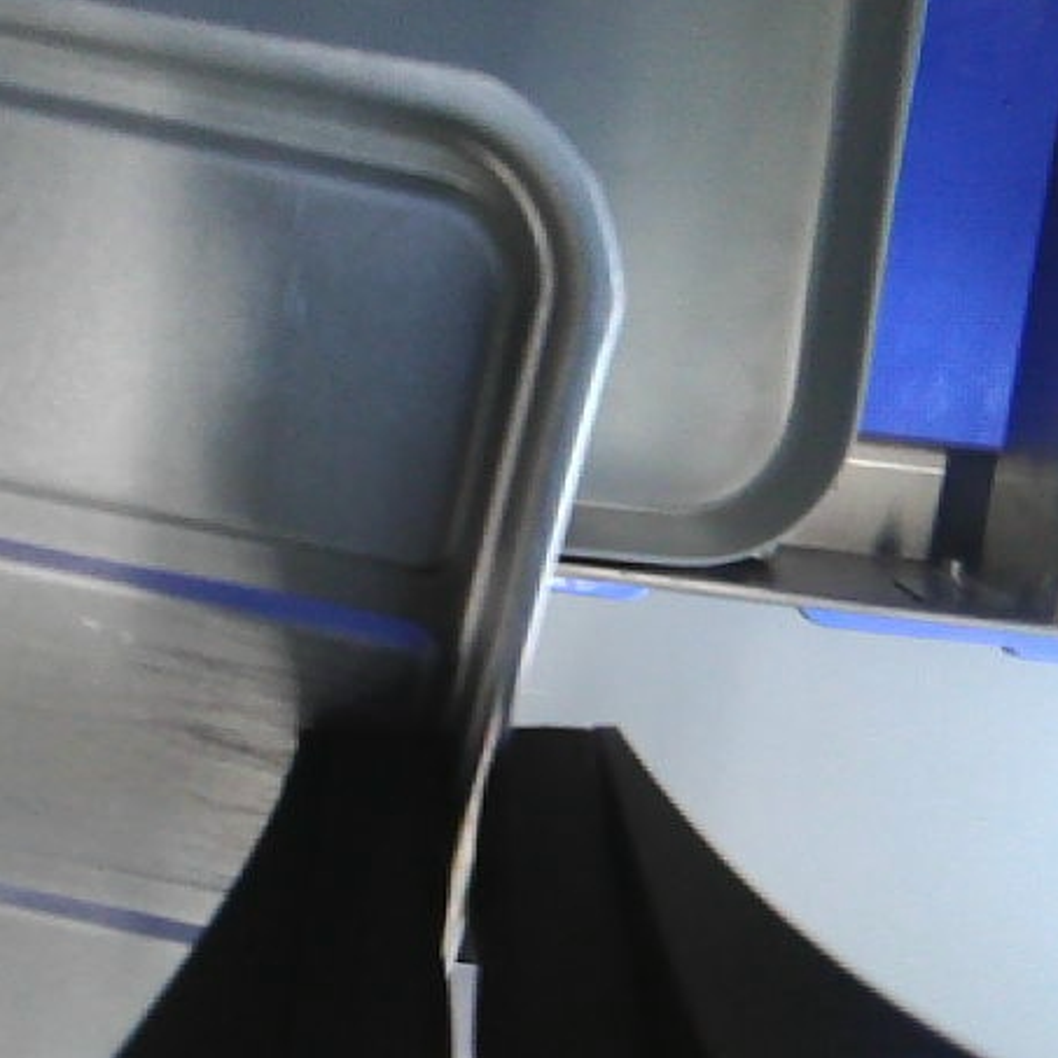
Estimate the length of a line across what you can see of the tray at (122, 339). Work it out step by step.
Real size ≈ 9.8 cm
Opposite edges: (22, 885), (181, 24)
Size in the image = √((181 − 22)² + (885 − 24)²) = 876 px
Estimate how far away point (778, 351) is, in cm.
26.2
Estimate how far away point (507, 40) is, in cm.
25.9
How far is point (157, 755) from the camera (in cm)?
12.8
